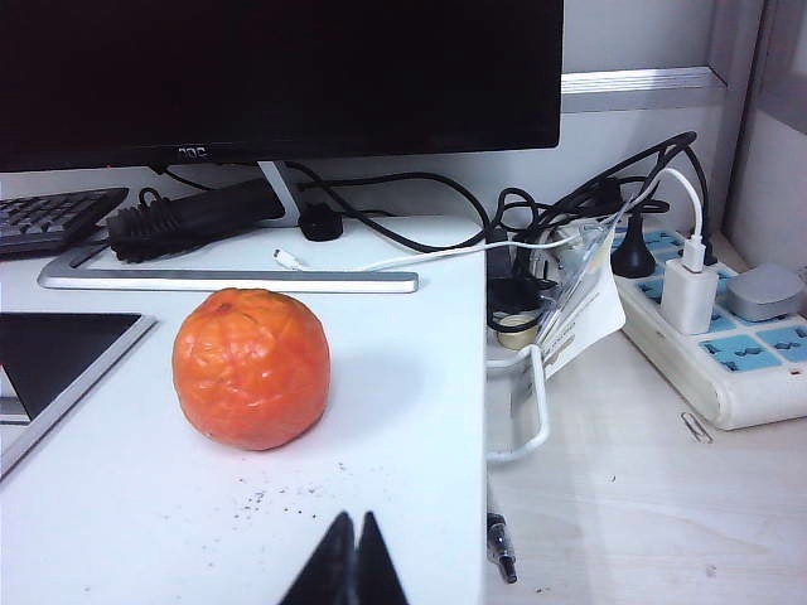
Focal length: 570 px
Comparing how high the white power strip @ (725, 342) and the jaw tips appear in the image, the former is higher.
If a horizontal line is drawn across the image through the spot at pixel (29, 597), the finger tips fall above it.
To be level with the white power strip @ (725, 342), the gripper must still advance 240 mm.
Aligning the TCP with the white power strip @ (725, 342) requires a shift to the right.
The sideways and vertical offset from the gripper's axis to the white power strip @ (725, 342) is 204 mm right and 132 mm down.
